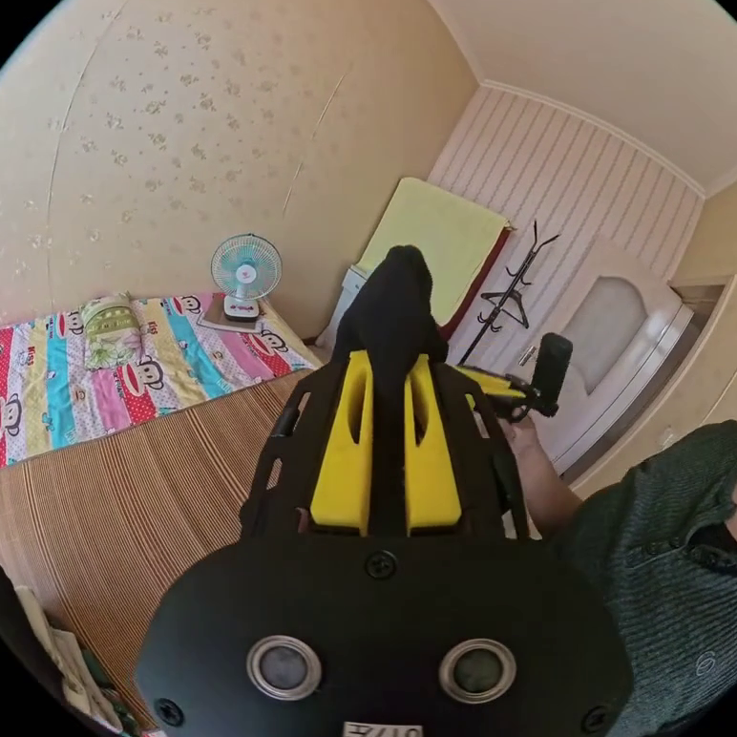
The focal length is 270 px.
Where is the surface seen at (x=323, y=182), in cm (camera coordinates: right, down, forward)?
(-29.8, -110.2, 136.6)

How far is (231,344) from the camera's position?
3.726 ft

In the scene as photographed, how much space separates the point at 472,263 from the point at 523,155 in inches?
41.03

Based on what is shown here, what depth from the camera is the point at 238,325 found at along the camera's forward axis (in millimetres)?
1258

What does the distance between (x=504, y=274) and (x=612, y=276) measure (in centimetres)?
80.6

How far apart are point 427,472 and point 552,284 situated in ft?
6.69

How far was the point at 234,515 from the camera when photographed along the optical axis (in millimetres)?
616

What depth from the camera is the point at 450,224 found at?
5.357 ft

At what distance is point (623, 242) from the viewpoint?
1157mm

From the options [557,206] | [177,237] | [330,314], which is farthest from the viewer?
[330,314]

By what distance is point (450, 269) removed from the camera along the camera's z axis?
5.569 ft

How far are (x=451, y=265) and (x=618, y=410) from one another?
66.60 inches

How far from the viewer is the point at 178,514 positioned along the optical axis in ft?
1.79

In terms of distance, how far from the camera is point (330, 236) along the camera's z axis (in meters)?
1.72

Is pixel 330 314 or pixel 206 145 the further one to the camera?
pixel 330 314

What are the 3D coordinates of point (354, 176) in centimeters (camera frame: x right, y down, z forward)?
(-11.8, -124.7, 147.7)

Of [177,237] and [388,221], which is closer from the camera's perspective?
[177,237]

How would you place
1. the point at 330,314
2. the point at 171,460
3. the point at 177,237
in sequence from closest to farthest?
the point at 171,460
the point at 177,237
the point at 330,314

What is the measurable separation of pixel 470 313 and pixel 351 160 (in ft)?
4.45

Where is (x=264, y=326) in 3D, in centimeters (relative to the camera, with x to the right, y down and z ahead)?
(-54.3, -21.5, 133.7)

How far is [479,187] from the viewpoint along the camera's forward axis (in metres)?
1.66

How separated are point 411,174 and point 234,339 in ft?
5.97
